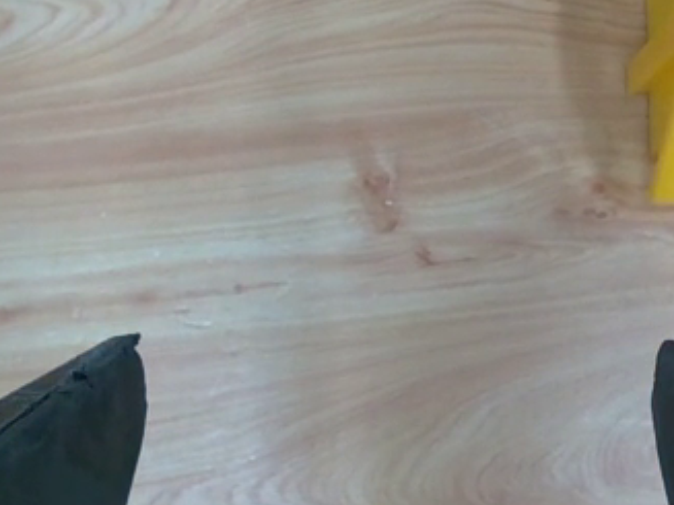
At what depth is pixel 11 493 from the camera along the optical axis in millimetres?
101

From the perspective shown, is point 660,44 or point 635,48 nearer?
point 660,44

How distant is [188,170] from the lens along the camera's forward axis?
1.218 feet

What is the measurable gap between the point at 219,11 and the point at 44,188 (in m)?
0.103

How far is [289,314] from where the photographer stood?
362 mm

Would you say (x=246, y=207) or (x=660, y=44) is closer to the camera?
(x=660, y=44)

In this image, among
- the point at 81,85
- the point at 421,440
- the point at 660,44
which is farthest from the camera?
the point at 81,85

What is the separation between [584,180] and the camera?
36.7cm

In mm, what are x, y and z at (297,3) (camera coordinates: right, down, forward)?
(-16, -106, 381)

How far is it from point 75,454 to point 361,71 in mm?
280

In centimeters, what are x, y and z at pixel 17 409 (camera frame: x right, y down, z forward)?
(-3.8, 1.9, 11.1)

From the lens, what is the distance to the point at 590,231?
364mm

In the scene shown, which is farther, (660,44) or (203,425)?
(203,425)

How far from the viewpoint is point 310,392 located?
0.358 metres

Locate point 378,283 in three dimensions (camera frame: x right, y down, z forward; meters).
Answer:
(0.017, 0.012, 0.363)

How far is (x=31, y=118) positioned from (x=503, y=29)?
20.0 centimetres

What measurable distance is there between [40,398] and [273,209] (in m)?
0.255

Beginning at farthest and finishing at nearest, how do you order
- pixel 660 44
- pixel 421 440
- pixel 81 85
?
pixel 81 85
pixel 421 440
pixel 660 44

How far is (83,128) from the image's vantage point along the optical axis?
0.375 m

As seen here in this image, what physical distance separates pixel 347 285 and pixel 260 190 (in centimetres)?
5.3

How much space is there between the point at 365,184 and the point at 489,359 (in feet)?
0.288

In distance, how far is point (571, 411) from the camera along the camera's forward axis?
354mm

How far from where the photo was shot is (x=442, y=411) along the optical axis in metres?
0.355
